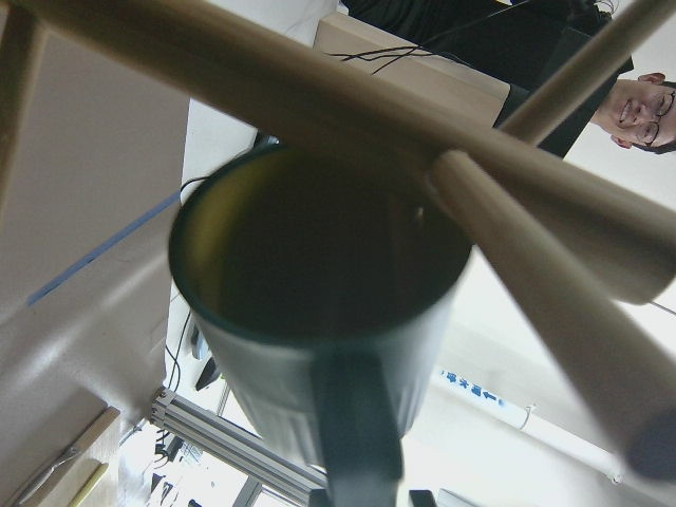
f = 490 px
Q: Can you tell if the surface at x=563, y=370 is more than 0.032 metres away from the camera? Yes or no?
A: yes
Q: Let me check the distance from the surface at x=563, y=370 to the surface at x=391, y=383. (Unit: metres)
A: 0.055 metres
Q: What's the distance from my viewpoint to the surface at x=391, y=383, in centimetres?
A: 10.9 centimetres
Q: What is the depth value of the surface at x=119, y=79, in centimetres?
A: 35.3 centimetres
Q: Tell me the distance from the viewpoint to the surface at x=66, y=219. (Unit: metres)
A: 0.368 metres
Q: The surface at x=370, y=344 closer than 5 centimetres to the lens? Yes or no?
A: no
